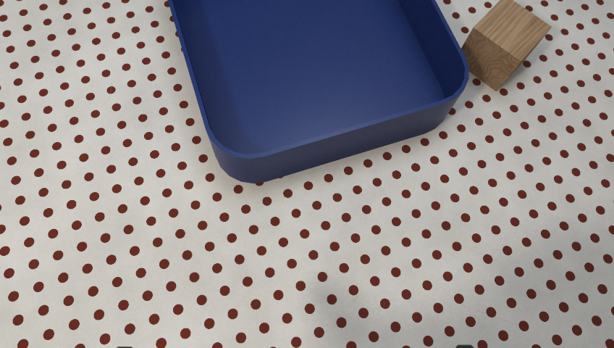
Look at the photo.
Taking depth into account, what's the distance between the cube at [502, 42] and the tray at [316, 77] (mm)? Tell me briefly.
Roughly 137mm in a straight line.
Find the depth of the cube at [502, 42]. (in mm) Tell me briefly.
About 335mm from the camera.
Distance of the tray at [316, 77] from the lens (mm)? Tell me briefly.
It's 363mm away.
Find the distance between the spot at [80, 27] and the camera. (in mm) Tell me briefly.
I'd say 374mm.
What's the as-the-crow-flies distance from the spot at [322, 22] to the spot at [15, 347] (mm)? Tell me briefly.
Around 313mm.
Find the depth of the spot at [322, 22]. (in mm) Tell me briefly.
It's about 382mm away.
